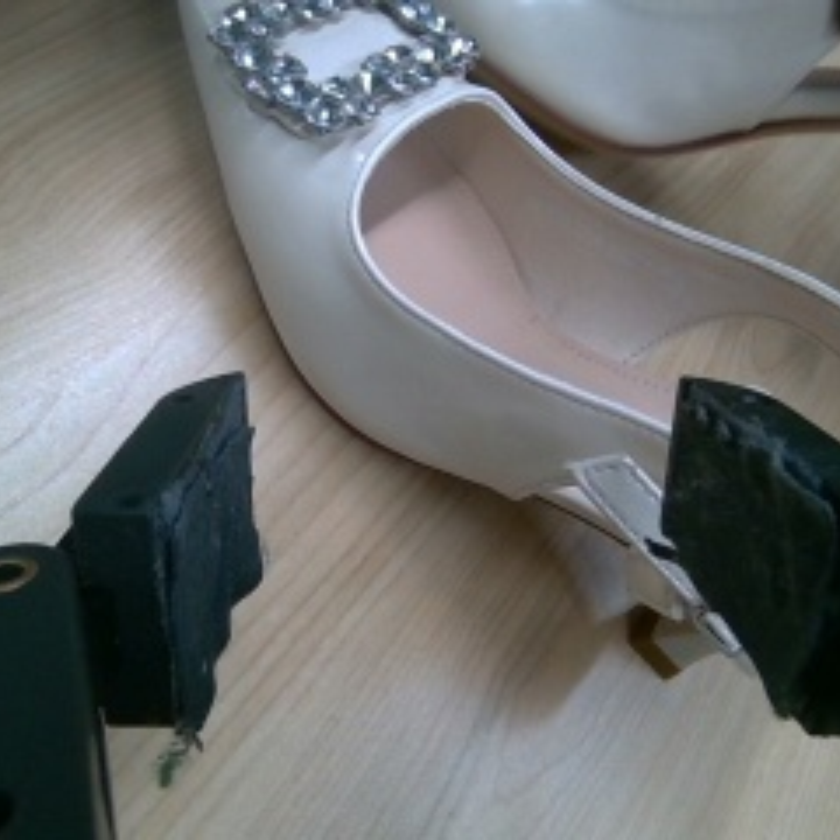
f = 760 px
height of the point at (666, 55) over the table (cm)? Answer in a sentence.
The point at (666, 55) is 5.7 centimeters above the table.
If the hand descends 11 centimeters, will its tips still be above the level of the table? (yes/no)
no
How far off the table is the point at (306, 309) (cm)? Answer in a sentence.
The point at (306, 309) is 2.1 centimeters above the table.
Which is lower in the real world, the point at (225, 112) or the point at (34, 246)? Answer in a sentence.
The one that's lower is the point at (34, 246).
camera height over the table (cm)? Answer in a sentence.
The camera is 15.8 centimeters above the table.
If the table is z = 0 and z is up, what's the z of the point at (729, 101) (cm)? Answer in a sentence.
Relative to the table, the height of the point at (729, 101) is 5.8 centimeters.
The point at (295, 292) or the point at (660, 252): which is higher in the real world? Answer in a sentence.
Of the point at (295, 292) and the point at (660, 252), the point at (660, 252) is higher.
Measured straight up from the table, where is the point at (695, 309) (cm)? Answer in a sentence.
The point at (695, 309) is 5.2 centimeters above the table.
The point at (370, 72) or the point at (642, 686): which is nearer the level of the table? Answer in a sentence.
Of the point at (370, 72) and the point at (642, 686), the point at (642, 686) is lower.
